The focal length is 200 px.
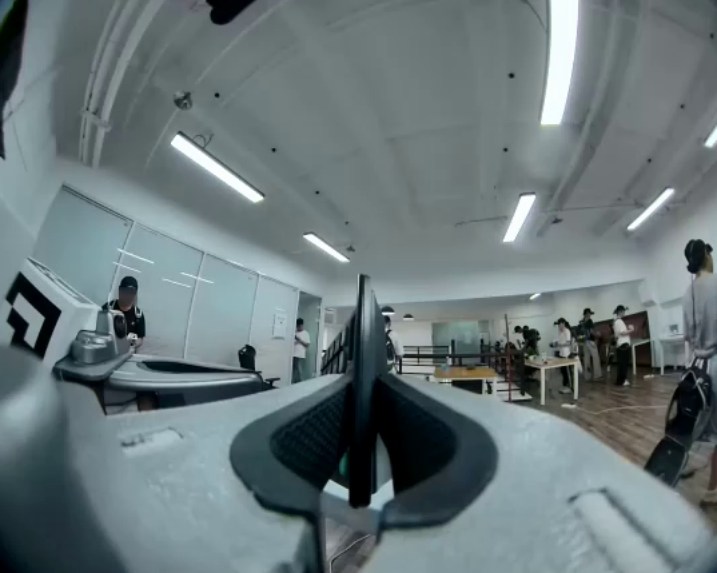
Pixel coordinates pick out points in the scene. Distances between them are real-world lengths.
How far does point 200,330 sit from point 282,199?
2.532 metres

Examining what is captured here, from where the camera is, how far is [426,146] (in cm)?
220.4

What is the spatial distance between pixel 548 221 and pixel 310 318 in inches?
222.95

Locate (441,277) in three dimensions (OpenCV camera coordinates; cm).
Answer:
(183.8, -19.4, 425.3)

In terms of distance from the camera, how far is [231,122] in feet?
6.109

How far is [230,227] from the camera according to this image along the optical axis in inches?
119.01

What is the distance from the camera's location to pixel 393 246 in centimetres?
488.3

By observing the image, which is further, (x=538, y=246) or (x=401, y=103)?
(x=538, y=246)

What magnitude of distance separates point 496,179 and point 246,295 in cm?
452.3

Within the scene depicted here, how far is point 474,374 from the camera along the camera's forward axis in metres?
2.870

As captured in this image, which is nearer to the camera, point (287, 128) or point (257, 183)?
point (287, 128)

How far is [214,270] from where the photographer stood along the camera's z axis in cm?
276.5

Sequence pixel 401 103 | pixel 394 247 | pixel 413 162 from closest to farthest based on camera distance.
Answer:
pixel 401 103, pixel 413 162, pixel 394 247

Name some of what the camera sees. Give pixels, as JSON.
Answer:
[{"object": "calculator", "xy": [362, 317]}]

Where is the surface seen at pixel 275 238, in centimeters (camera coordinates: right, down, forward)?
(-172.0, -97.6, 394.1)

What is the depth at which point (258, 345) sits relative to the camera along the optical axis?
3379 millimetres

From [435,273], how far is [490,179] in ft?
7.507

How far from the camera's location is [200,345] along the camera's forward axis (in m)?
2.509
